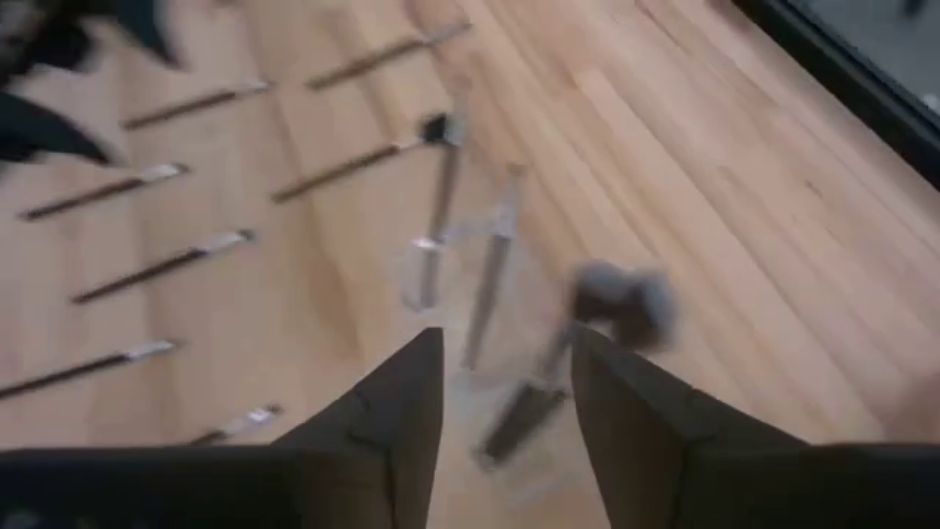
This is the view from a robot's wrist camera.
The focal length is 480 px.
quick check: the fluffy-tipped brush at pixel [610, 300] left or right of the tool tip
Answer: right
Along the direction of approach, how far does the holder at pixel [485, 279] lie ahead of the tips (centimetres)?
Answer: 20.4
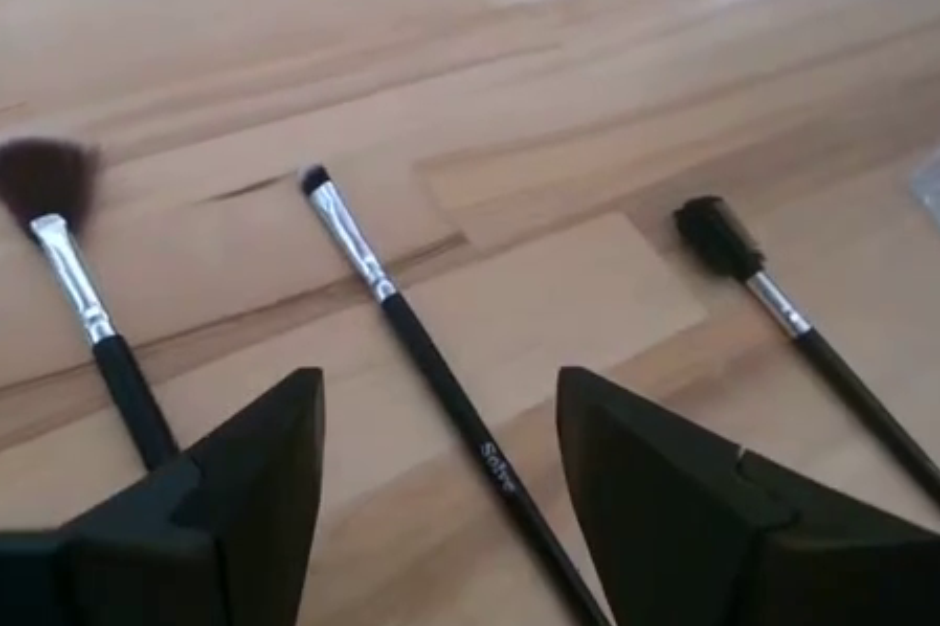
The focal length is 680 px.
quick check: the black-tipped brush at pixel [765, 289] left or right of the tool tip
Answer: right
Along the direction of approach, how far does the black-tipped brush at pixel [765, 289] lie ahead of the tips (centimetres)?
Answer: 9.5
